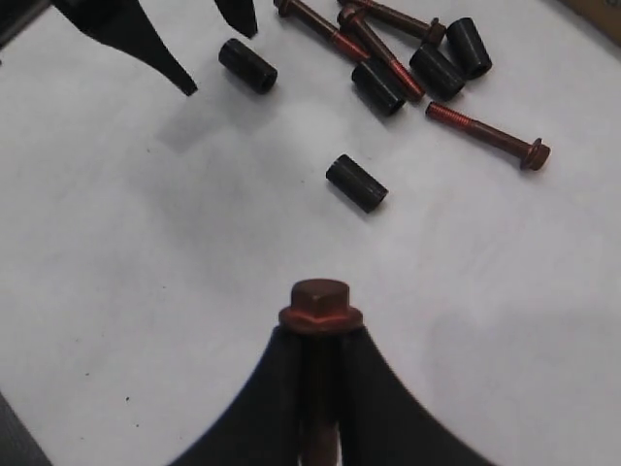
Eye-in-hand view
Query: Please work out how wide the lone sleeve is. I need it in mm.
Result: 17 millimeters
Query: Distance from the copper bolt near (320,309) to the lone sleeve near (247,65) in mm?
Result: 215 millimeters
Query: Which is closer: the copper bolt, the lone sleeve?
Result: the copper bolt
